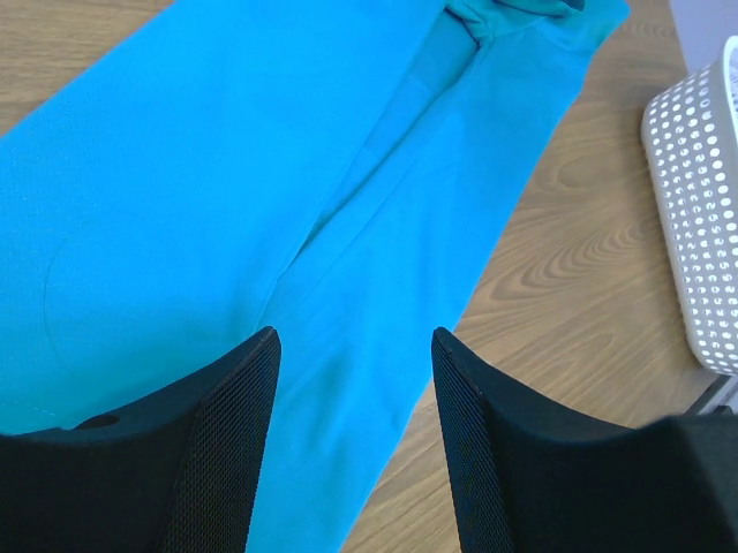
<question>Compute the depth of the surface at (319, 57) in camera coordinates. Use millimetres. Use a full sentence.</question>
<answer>The depth of the surface at (319, 57) is 253 millimetres.</answer>
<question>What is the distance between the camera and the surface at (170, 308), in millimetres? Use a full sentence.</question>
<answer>From the lens, the surface at (170, 308) is about 190 millimetres away.</answer>
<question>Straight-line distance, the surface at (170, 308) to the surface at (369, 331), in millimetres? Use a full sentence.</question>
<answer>The actual distance between the surface at (170, 308) and the surface at (369, 331) is close to 101 millimetres.</answer>
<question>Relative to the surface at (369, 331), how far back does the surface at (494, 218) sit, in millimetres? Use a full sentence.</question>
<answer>The additional distance from the camera to the surface at (494, 218), beyond the surface at (369, 331), is 72 millimetres.</answer>
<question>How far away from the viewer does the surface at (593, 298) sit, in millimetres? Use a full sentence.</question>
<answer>In this image, the depth of the surface at (593, 298) is roughly 382 millimetres.</answer>
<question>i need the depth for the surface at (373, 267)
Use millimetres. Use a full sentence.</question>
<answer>By my estimate, the surface at (373, 267) is 251 millimetres from the camera.</answer>
